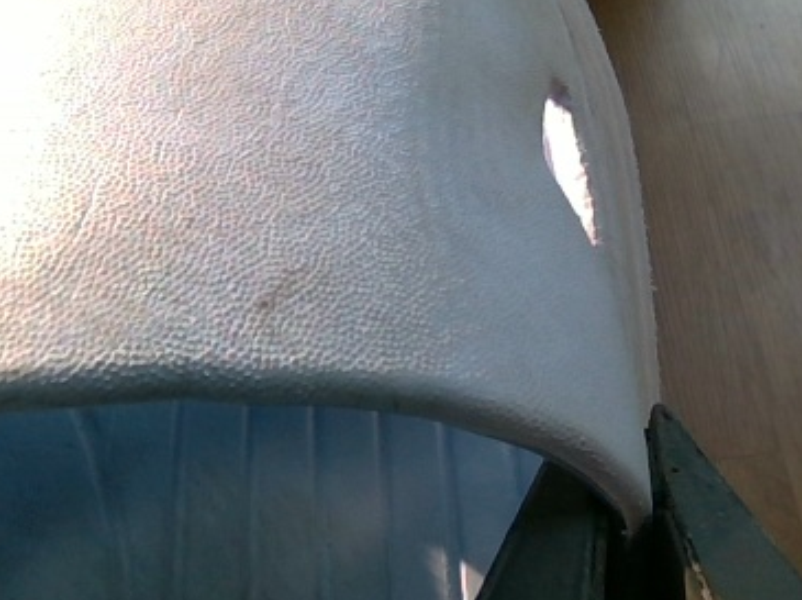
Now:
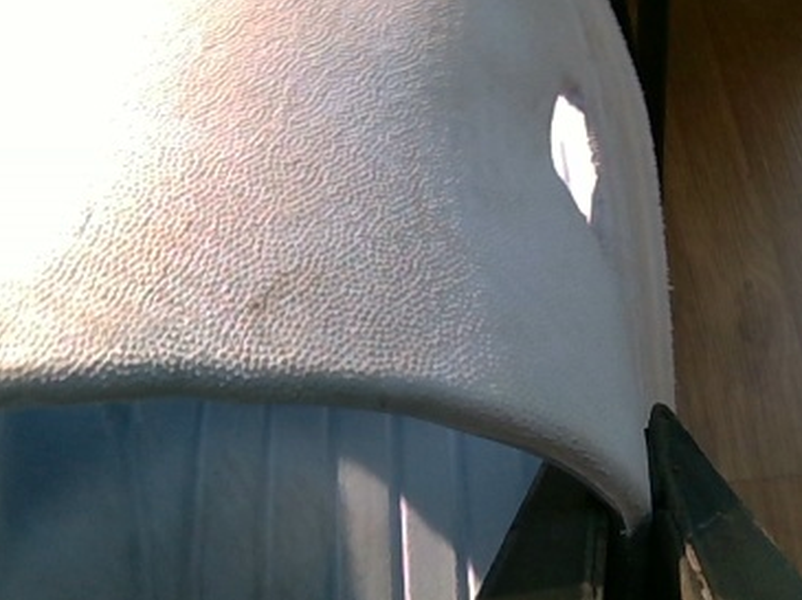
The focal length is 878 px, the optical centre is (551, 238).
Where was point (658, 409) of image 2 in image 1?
on the gripper
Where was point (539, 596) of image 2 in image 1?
on the gripper
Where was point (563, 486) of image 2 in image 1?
on the gripper
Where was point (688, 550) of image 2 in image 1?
on the gripper
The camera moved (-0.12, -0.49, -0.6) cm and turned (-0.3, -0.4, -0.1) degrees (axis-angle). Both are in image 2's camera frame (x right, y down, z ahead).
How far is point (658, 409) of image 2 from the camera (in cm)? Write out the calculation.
Match in image 1: it moves with the camera, so can't triangulate
Depth by eye: about 9.1 cm
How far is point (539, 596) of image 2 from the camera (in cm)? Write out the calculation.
Match in image 1: it moves with the camera, so can't triangulate
Depth by eye: about 6.7 cm
